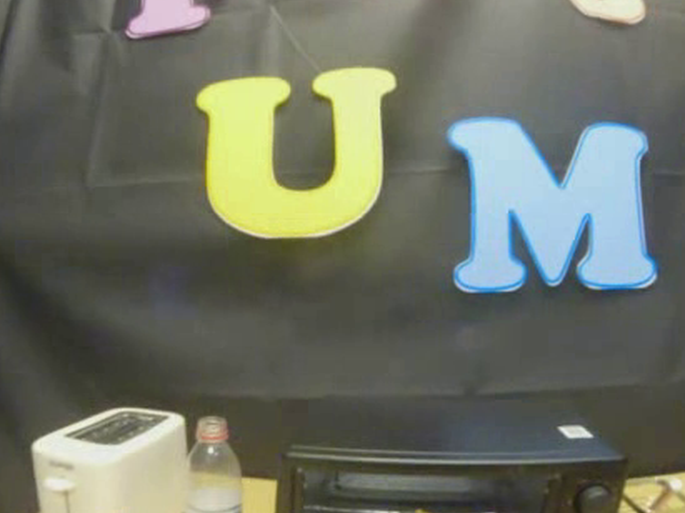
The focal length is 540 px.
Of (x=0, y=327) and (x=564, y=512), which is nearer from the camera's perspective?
(x=564, y=512)

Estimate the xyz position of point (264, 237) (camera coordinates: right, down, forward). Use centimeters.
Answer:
(-13.0, -3.7, 88.5)

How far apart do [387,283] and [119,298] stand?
0.475 m

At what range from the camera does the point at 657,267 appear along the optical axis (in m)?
0.827

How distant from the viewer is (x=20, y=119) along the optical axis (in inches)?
37.80

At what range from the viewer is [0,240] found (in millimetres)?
906

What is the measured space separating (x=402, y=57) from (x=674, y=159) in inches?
21.75

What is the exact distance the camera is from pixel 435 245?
87.0 cm

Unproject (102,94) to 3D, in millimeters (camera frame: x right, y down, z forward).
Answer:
(-480, -394, 977)

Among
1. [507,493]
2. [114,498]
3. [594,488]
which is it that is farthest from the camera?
[507,493]

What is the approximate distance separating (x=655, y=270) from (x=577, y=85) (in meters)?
0.399

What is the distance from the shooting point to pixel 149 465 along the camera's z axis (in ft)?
1.944

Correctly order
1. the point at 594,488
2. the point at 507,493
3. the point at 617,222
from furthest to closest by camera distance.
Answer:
the point at 617,222 > the point at 507,493 > the point at 594,488

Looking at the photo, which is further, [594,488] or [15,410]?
[15,410]

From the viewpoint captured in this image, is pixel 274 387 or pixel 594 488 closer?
pixel 594 488

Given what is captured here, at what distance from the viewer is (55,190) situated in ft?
3.047

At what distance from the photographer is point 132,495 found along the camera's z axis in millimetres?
546

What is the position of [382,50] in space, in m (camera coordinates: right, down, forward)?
(0.086, -0.435, 0.929)

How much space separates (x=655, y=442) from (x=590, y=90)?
28.46 inches

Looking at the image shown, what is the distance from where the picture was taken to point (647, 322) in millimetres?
816

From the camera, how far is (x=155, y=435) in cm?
62.9

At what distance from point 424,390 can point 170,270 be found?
491 millimetres

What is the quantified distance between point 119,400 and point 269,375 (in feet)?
0.967
